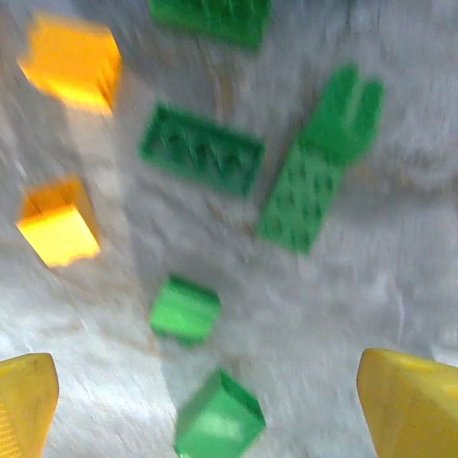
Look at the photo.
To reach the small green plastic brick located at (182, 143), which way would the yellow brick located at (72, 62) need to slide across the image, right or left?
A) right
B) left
A
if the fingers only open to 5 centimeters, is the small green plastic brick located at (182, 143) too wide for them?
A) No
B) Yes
A
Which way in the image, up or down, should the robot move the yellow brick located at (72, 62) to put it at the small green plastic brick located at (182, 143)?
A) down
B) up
A
